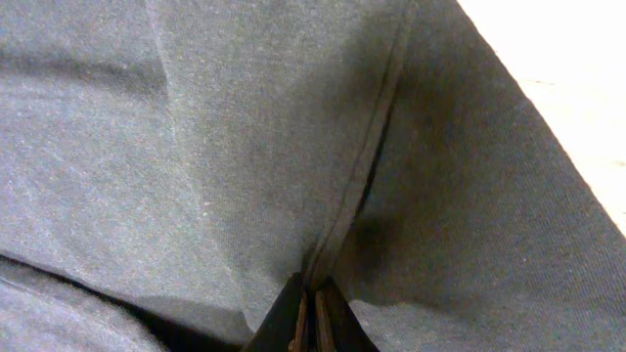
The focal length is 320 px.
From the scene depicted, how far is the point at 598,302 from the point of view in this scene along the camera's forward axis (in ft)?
0.28

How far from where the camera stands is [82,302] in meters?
0.14

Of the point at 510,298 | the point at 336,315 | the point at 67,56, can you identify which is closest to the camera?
the point at 336,315

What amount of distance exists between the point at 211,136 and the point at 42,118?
7.5 cm

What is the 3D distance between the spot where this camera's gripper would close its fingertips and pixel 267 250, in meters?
0.02

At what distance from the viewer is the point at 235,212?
0.10 meters

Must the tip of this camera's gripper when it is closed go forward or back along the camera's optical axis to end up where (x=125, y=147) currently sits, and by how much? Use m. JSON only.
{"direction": "forward", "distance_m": 0.019}

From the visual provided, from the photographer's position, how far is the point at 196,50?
0.10m

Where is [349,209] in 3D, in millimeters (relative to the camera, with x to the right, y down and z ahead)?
(12, 11, 96)

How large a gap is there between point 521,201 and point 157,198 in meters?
0.12

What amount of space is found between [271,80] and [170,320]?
10.4 cm

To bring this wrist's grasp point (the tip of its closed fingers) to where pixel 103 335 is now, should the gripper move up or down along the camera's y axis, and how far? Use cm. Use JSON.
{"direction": "down", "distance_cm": 3.5}

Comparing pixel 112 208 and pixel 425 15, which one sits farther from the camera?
pixel 112 208

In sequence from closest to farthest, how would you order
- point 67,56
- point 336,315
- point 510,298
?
point 336,315
point 510,298
point 67,56

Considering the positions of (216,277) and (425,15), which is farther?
(216,277)

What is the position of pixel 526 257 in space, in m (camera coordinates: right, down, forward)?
(0.060, 0.023, 0.087)

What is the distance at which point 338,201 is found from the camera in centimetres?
9.6

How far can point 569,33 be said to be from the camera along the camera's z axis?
7.6 cm

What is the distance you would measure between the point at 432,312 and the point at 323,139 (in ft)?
0.20

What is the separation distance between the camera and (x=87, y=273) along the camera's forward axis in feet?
0.43

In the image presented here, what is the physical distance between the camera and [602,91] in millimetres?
77

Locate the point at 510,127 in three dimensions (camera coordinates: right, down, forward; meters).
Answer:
(0.053, -0.012, 0.083)

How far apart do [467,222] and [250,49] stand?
0.08m

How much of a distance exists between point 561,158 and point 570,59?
0.081ft

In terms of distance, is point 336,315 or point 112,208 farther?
point 112,208

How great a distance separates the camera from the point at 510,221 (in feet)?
0.28

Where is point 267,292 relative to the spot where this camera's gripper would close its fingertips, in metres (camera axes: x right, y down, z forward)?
(-0.014, 0.005, 0.012)
